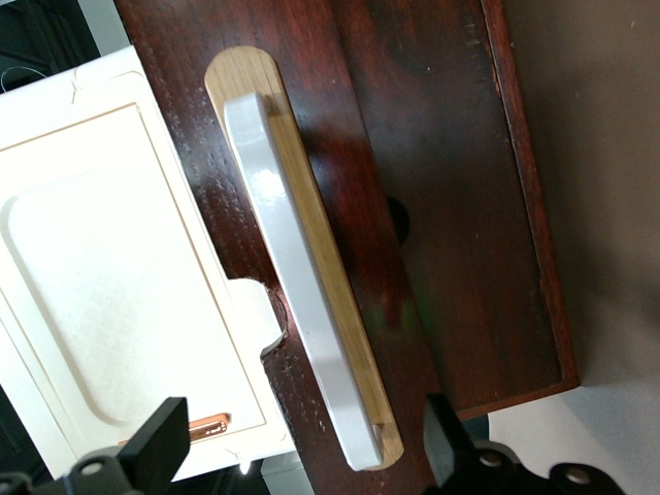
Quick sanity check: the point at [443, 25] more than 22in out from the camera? No.
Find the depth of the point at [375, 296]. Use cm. 18.2cm.
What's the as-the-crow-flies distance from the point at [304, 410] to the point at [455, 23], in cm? 24.7cm.
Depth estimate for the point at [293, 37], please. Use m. 0.157m.
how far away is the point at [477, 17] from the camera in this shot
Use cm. 24.9cm.
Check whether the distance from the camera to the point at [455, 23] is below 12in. Yes.
